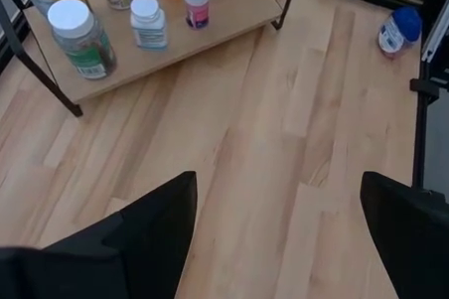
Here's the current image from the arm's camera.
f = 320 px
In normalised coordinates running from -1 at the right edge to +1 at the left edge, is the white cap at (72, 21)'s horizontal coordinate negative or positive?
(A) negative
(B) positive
(B)
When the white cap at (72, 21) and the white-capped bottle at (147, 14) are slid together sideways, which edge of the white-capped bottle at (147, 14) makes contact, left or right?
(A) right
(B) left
(B)
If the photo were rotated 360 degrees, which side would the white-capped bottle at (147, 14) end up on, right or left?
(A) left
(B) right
(A)
